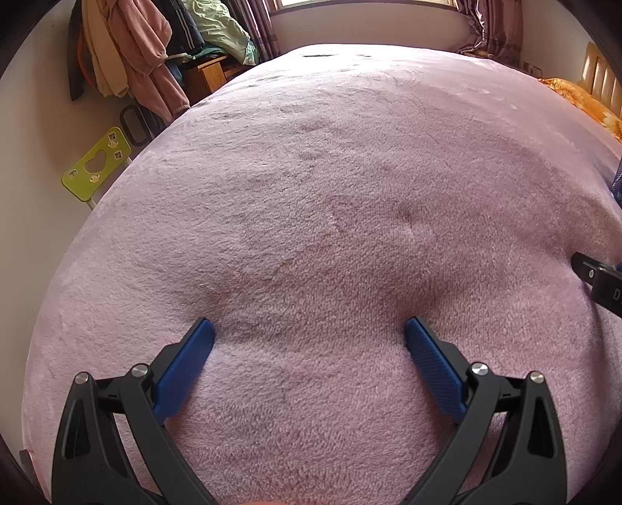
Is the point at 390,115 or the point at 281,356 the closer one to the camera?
the point at 281,356

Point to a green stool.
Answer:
(97, 163)

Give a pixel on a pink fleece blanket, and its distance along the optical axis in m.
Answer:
(331, 217), 0.120 m

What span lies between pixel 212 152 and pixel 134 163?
0.125 m

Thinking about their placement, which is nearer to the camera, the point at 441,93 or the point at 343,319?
the point at 343,319

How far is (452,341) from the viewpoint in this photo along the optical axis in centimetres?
8.2

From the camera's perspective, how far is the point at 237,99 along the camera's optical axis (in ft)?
0.818

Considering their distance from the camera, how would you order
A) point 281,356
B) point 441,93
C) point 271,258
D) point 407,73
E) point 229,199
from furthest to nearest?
point 407,73 > point 441,93 > point 229,199 > point 271,258 > point 281,356

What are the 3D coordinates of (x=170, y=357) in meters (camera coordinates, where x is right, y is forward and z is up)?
(-0.050, 0.069, -0.036)

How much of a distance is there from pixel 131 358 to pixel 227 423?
61 mm

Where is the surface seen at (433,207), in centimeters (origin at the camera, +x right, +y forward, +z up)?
(6.8, 11.6, 2.6)

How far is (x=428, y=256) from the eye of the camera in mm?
102

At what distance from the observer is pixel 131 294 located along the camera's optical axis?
0.351ft

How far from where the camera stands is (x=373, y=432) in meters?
0.066

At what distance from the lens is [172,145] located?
204 millimetres

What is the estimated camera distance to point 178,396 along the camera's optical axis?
64 millimetres

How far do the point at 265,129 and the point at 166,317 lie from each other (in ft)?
0.541

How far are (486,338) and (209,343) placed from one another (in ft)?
0.397

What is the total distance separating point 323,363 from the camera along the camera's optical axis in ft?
0.277
